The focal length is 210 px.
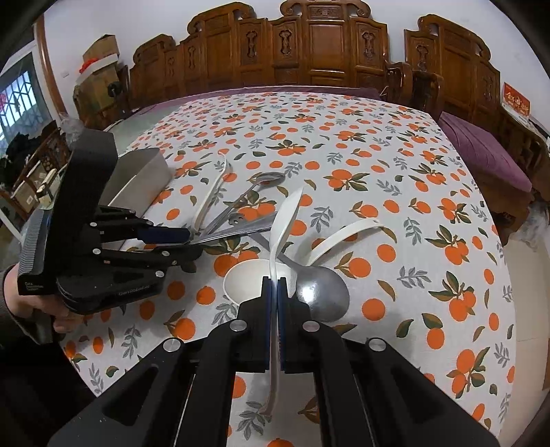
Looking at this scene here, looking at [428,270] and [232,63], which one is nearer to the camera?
[428,270]

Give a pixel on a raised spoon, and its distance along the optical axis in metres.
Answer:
(282, 224), 0.146 metres

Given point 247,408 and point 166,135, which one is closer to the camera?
point 247,408

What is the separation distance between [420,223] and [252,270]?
0.199 m

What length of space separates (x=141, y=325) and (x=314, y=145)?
0.349 meters

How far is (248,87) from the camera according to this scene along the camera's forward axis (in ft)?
3.567

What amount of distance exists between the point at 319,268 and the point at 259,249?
66 mm

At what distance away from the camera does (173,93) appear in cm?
128.3

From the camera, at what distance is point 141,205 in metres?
0.266

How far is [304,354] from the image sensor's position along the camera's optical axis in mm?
69

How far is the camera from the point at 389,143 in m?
0.321

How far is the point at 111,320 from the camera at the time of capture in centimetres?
17.2

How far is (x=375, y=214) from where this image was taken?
0.224 meters

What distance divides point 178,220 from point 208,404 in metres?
0.244

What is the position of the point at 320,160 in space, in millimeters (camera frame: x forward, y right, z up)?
(297, 70, 106)

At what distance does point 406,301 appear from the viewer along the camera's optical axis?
0.519 feet

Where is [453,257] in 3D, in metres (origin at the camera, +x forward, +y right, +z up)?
(0.173, 0.204, -0.029)
